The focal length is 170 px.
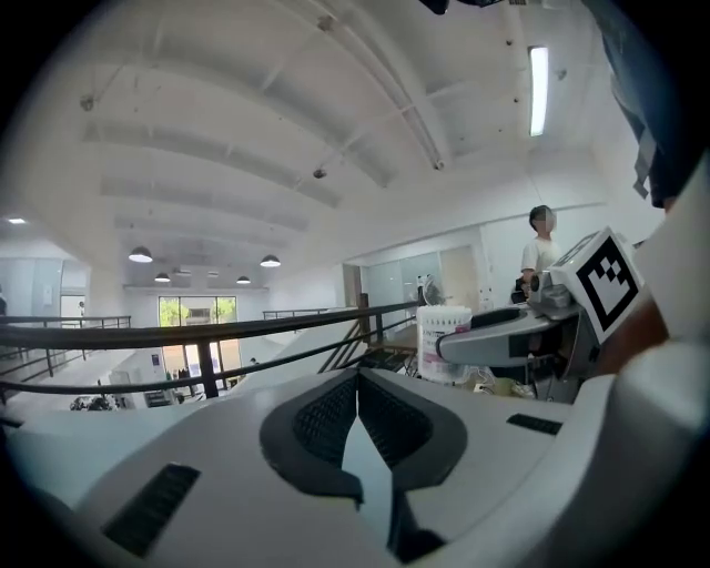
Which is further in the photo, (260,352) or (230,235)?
(260,352)

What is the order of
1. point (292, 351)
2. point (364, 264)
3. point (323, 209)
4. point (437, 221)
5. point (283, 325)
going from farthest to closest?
1. point (364, 264)
2. point (323, 209)
3. point (437, 221)
4. point (292, 351)
5. point (283, 325)

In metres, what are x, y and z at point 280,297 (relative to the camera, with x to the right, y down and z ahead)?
(-2.920, 0.542, 6.287)

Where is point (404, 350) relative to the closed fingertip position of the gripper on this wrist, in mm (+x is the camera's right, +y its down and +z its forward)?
(352, 419, 1016)

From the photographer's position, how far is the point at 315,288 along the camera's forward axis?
5.136 meters

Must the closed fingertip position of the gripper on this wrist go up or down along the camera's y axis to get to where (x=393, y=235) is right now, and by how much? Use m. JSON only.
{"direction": "up", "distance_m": 1.052}

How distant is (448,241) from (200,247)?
805.1 centimetres

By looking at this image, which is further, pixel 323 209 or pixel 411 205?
pixel 323 209

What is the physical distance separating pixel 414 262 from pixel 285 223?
4.022 meters

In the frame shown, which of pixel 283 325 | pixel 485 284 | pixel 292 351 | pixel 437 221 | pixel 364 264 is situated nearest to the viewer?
pixel 283 325

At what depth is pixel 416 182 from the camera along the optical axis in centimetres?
294.4

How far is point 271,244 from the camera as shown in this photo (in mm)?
5499

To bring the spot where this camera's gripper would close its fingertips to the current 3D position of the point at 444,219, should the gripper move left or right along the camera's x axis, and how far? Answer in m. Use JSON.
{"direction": "right", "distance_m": 1.596}

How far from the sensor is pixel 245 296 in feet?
20.120

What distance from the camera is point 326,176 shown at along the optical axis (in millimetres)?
3186

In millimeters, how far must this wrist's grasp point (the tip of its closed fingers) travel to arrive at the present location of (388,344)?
1266

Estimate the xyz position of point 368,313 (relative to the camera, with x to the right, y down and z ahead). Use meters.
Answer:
(0.134, 0.266, 1.498)

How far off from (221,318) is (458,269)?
8.319m

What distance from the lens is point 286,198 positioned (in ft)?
12.128

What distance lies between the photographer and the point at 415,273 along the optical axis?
4.894 m

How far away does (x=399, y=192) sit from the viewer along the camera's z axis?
10.452 ft

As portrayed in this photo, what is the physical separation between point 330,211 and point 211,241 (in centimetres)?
412.7

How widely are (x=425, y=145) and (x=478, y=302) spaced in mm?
3781

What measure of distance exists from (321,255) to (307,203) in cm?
148.4

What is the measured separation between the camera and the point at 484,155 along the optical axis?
2070mm

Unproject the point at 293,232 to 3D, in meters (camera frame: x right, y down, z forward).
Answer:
(-2.022, -1.732, 5.275)
